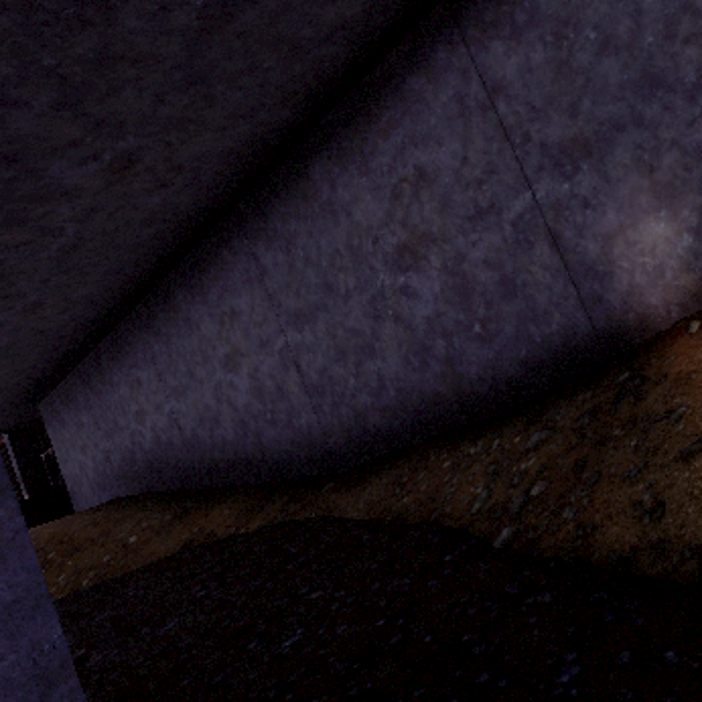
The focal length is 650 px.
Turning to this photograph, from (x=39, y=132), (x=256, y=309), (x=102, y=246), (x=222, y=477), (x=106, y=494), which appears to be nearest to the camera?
(x=39, y=132)

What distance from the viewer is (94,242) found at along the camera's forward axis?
7325mm

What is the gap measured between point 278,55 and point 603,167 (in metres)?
2.49

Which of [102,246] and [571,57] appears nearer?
[571,57]

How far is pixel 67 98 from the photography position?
435 centimetres

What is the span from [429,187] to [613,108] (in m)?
1.82

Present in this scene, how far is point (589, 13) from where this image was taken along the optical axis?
147 inches

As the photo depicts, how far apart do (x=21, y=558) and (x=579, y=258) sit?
11.8 feet

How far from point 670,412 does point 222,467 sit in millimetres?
8029

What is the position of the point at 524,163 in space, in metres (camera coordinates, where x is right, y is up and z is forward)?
(1.28, 1.39, 4.50)

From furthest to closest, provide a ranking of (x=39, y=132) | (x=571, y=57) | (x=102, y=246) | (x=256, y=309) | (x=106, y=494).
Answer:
(x=106, y=494) > (x=256, y=309) > (x=102, y=246) > (x=39, y=132) > (x=571, y=57)

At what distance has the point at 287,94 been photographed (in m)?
5.33

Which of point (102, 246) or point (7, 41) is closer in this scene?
point (7, 41)

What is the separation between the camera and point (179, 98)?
15.8 ft

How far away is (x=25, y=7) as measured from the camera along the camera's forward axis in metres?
3.38

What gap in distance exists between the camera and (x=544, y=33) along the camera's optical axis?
4.03 meters

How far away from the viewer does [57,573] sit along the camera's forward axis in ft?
34.5

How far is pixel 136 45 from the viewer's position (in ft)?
13.1

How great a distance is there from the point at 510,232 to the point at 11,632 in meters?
3.80

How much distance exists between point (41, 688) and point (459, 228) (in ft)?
13.1

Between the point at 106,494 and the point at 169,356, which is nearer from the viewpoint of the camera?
the point at 169,356

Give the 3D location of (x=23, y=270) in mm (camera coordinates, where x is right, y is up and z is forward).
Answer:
(-3363, 922, 7425)

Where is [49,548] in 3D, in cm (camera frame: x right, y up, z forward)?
(-449, -290, 1151)
